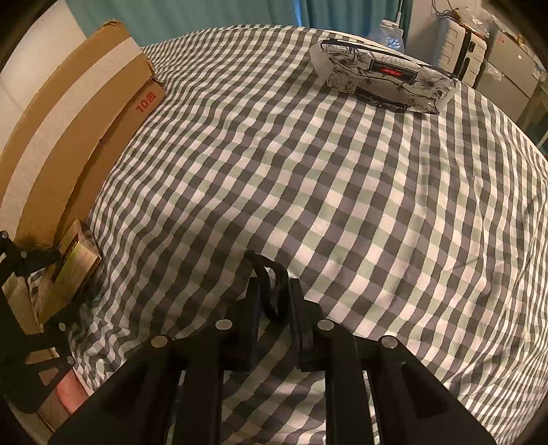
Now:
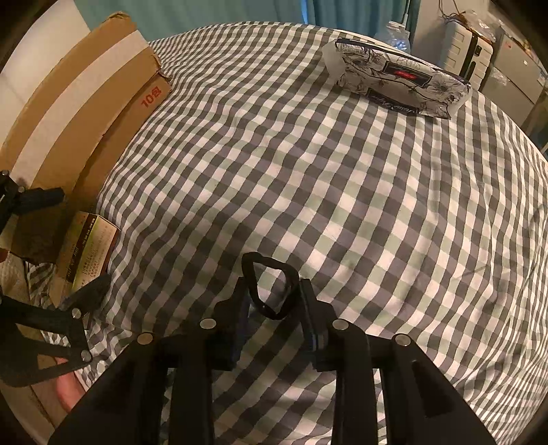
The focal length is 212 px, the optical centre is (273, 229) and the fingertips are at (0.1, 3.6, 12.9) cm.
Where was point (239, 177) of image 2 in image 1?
[230, 178]
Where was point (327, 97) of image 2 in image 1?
[316, 97]
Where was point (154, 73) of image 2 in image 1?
[148, 79]
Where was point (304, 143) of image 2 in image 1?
[293, 142]
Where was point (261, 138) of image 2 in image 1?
[251, 140]
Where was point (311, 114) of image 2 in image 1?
[299, 114]
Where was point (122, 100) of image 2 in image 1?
[118, 106]
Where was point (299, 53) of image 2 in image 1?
[289, 55]
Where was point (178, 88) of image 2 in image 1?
[172, 93]
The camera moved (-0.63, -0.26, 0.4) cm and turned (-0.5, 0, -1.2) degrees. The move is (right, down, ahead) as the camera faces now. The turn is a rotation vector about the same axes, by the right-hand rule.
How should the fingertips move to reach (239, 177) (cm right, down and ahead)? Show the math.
In image 1: (230, 178)
Lens distortion: small
Without the rotation = (230, 178) rotated by (0.5, 0, 1.2) degrees = (231, 175)
Shift in x = 231 - 239 = -8 px, too small to triangulate
Depth ≈ 13.7 cm
Right of the camera = (x - centre x) · depth / focal length = (239 - 273) · 13.7 / 212 = -2.2 cm
Down from the camera = (y - centre y) · depth / focal length = (177 - 229) · 13.7 / 212 = -3.4 cm
Offset = (right, down, depth) - fingertips = (-2.2, -3.4, 13.7) - (0.1, 3.6, 12.9) = (-2.3, -7.0, 0.8) cm
Is that point where the fingertips would close? no
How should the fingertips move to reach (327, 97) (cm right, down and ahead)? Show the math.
In image 1: (316, 97)
Lens distortion: too large to triangulate
Depth ≈ 14.8 cm
Right of the camera ≈ 4.5 cm
Down from the camera ≈ -11.0 cm
Offset = (right, down, depth) - fingertips = (4.5, -11.0, 14.8) - (0.1, 3.6, 12.9) = (4.4, -14.6, 1.9) cm
Is that point where the fingertips would close? no
